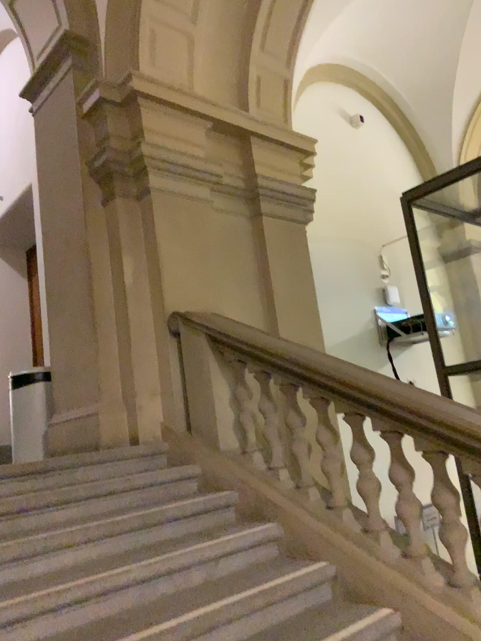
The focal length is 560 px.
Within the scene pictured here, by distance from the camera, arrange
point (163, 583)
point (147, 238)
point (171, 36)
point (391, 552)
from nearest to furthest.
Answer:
point (163, 583) < point (391, 552) < point (147, 238) < point (171, 36)

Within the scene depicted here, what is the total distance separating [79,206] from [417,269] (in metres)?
2.71

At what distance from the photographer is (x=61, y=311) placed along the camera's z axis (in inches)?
163

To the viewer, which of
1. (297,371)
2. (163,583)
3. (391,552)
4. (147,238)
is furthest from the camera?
(147,238)

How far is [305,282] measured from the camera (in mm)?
4689

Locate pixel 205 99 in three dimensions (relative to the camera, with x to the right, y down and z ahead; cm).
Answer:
(-28, -174, 435)

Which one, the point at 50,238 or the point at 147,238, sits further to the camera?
the point at 50,238

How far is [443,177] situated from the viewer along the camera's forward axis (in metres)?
4.55

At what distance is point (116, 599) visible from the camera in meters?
2.14

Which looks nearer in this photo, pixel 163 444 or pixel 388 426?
pixel 388 426

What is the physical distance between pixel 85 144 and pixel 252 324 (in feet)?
6.10

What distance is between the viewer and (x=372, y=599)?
2400 millimetres

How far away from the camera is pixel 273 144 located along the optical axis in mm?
4749

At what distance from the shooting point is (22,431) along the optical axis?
4.32 m

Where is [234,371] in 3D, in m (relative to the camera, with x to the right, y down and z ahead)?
(-0.04, 0.31, 3.43)

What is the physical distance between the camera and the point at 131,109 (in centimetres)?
403

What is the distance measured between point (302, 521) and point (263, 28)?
413cm

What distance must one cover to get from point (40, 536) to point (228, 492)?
3.43 feet

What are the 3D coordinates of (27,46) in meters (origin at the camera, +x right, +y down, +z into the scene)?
(-1.79, -2.30, 4.63)

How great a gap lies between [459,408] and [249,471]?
4.09 feet

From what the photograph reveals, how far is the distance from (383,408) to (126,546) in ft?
4.27

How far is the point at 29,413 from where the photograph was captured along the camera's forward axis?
14.0ft
